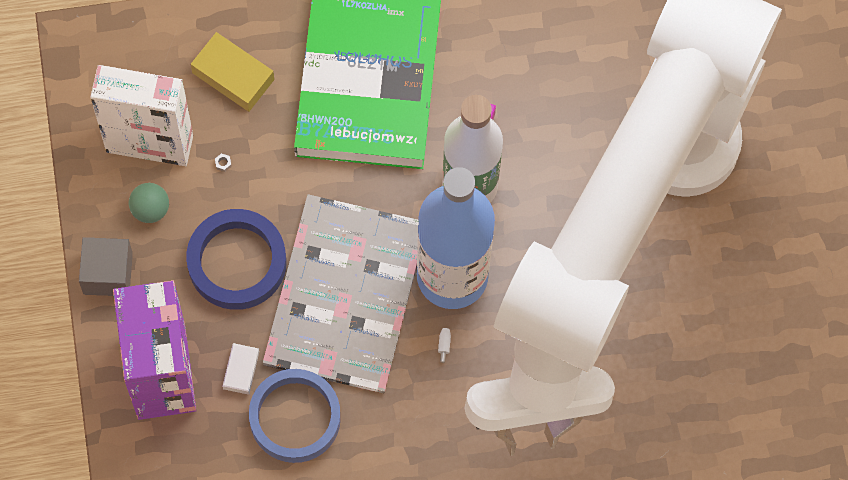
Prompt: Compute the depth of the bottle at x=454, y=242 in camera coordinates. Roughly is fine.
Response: The depth is 9 ft.

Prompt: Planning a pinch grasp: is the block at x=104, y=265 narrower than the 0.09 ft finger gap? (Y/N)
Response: N

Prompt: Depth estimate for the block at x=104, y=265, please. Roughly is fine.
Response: I'd estimate 10 ft.

